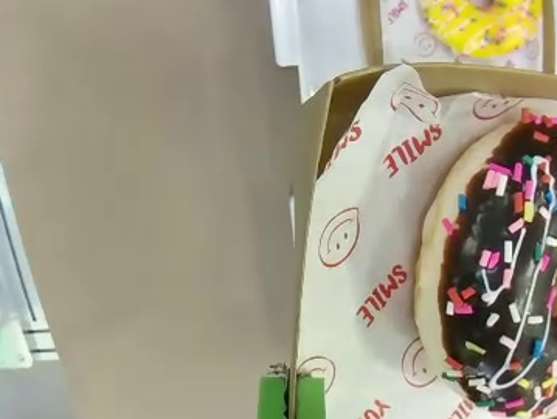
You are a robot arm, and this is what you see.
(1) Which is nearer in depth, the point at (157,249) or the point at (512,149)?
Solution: I'd say the point at (512,149).
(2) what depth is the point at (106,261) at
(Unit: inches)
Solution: Depth: 18.7in.
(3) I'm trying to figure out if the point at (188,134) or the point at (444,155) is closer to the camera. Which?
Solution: The point at (444,155), it seems.
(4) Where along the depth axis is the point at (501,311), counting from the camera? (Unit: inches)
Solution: Close to 5.5in.
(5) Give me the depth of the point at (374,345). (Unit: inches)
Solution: The point at (374,345) sits about 6.5in away.
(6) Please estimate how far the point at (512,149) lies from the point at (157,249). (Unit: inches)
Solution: That's roughly 14.6in.
